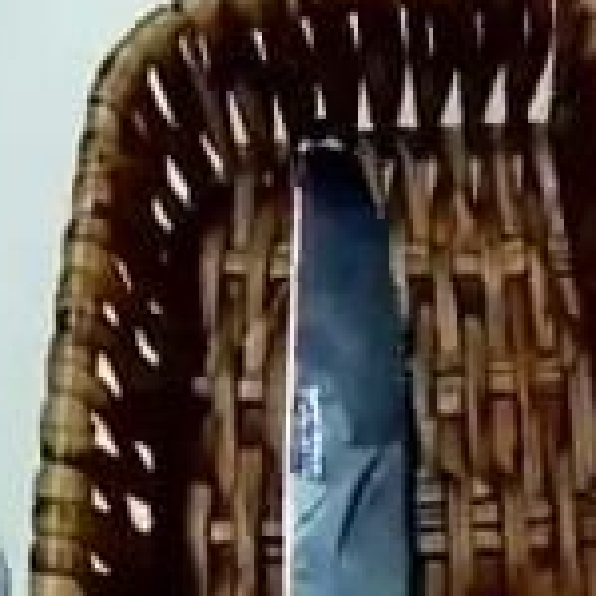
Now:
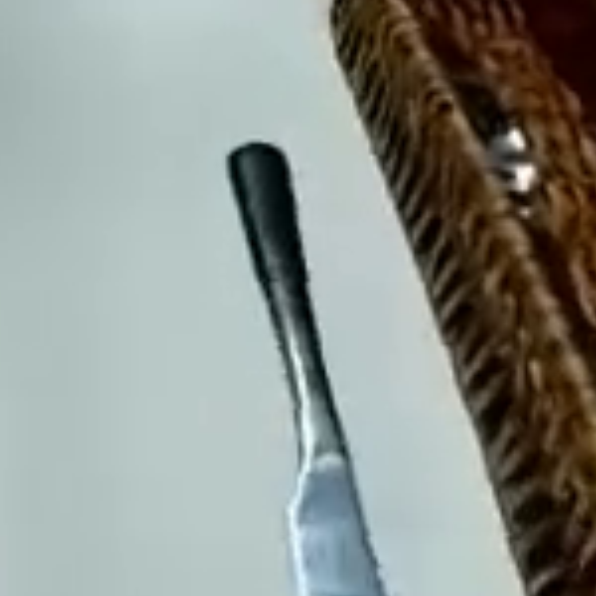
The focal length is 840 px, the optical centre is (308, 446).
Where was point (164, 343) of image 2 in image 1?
out of view
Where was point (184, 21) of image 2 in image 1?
[6, 193]
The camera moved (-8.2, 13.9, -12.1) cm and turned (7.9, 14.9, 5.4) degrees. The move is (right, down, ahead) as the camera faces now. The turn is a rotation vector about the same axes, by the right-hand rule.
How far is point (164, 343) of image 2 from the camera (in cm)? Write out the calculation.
In image 1: out of view, so can't triangulate
Estimated depth ~ 22.4 cm
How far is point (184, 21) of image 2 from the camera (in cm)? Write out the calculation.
In image 1: (6, 193)
Lens distortion: too large to triangulate
Estimated depth ~ 29.8 cm
